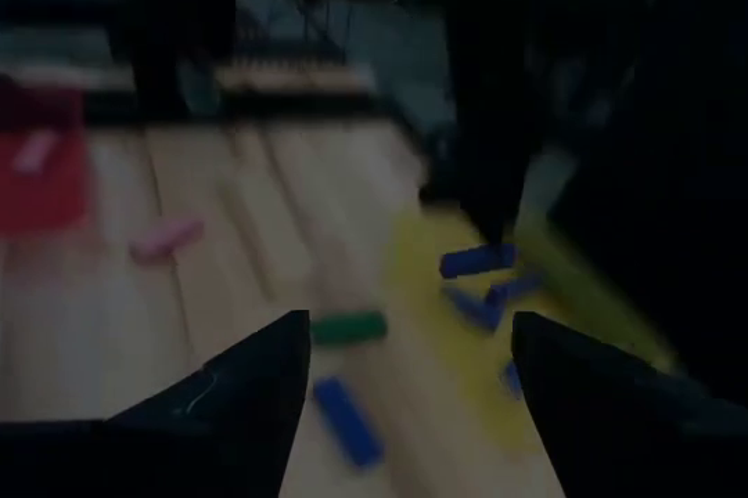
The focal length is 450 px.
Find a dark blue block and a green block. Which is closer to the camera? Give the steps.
Dark blue block: at (360, 443), depth ~ 34.3 cm
Green block: at (342, 329), depth ~ 41.8 cm
Compare the depths: 34.3 < 41.8
Answer: dark blue block
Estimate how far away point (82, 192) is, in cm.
48.3
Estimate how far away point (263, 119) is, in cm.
67.4
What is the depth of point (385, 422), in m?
0.38
